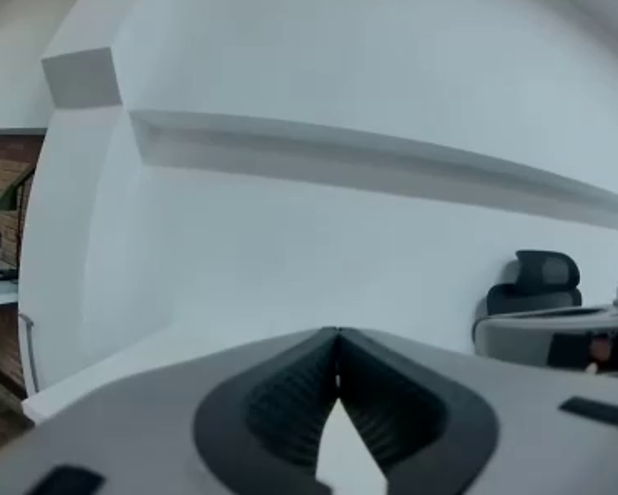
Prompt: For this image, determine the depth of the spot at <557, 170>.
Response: Maybe 0.681 m.

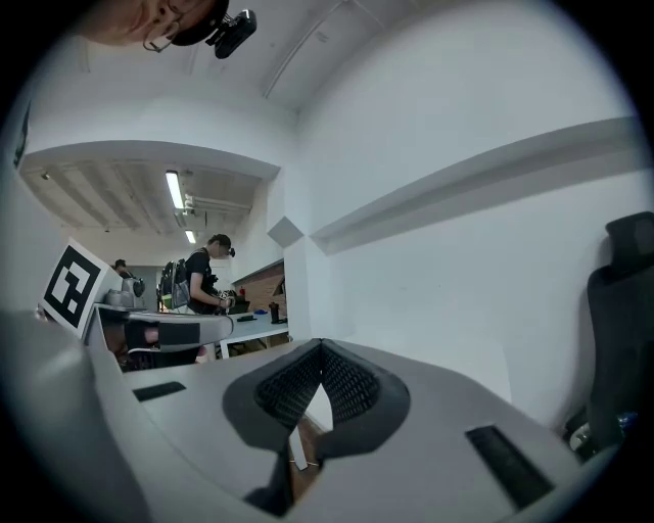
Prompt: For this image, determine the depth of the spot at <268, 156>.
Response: Maybe 1.090 m.

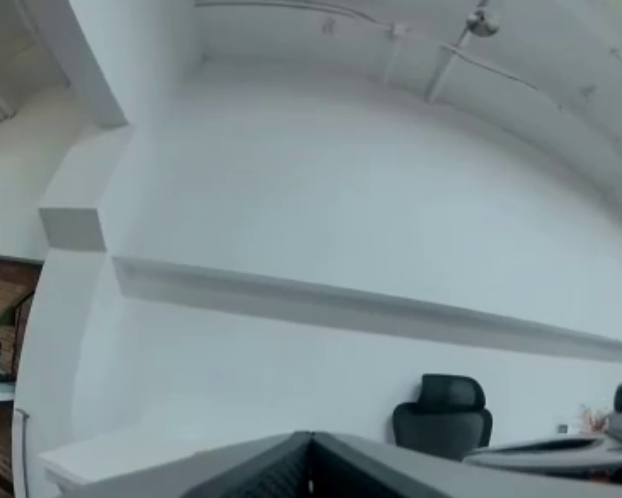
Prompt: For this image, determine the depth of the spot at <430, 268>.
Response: Maybe 1.126 m.

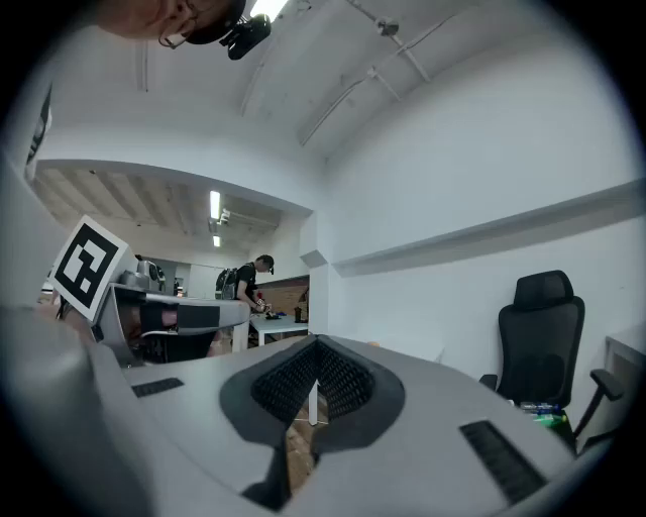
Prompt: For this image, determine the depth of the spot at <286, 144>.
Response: Maybe 1.663 m.

